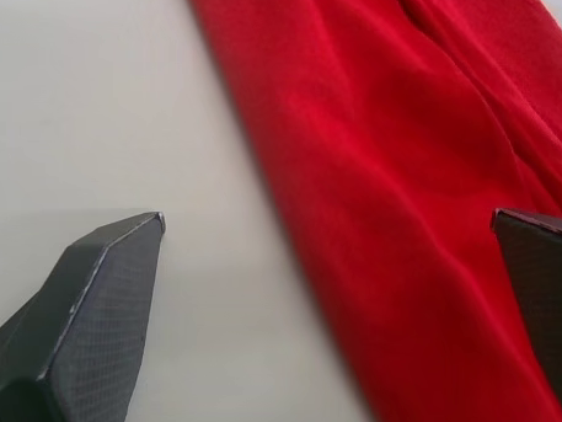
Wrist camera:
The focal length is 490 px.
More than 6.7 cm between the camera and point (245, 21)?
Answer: Yes
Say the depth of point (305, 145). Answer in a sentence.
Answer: The scene depth at point (305, 145) is 11 cm.
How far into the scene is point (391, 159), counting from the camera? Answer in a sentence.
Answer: The estimated depth of point (391, 159) from the camera is 13 cm.
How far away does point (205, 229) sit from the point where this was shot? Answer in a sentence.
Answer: The depth of point (205, 229) is 11 cm.
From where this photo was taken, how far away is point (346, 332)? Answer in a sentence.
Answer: The range from the camera to point (346, 332) is 10 cm.
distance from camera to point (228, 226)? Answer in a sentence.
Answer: Looking through the camera, point (228, 226) is about 12 cm away.
